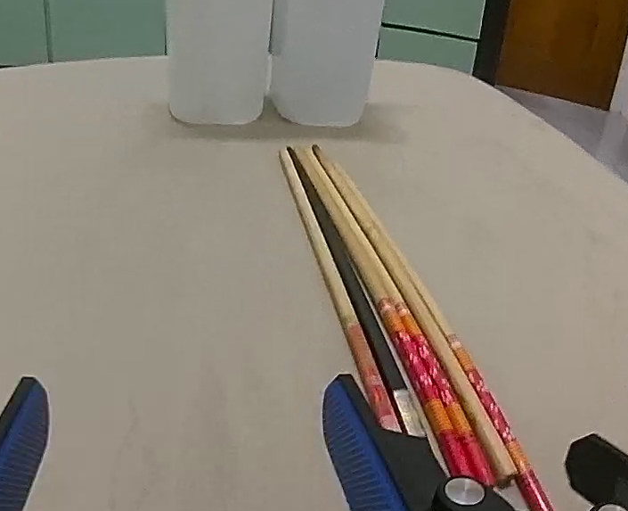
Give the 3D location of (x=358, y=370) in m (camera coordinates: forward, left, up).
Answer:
(0.199, -0.017, -0.042)

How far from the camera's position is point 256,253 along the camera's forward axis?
0.25 metres

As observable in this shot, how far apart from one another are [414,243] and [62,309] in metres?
0.17

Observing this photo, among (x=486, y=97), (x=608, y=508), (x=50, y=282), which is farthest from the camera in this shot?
(x=486, y=97)

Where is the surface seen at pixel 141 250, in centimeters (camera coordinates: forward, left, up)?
(23.8, 7.8, 0.2)

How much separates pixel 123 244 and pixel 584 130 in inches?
91.62

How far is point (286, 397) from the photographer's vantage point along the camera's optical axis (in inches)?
7.28

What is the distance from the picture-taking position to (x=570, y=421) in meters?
0.19

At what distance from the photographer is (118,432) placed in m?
0.16

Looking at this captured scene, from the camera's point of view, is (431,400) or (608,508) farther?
(431,400)

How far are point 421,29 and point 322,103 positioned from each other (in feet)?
5.24

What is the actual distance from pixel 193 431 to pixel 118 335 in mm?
52

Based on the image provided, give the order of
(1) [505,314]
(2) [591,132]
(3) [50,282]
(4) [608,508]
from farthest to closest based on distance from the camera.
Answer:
(2) [591,132]
(1) [505,314]
(3) [50,282]
(4) [608,508]

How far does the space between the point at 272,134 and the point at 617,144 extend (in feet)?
7.29

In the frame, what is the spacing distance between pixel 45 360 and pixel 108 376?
2.5 cm

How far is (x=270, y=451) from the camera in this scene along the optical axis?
0.17 metres

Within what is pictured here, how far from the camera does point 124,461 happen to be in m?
0.15

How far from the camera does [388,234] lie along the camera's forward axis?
0.28 meters

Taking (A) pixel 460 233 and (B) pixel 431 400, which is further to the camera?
(A) pixel 460 233

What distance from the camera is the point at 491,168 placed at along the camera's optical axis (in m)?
0.37

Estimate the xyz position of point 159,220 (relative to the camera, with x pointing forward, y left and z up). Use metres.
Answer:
(0.259, 0.075, 0.017)

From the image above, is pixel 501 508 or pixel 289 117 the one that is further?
pixel 289 117

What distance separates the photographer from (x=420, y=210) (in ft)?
0.99
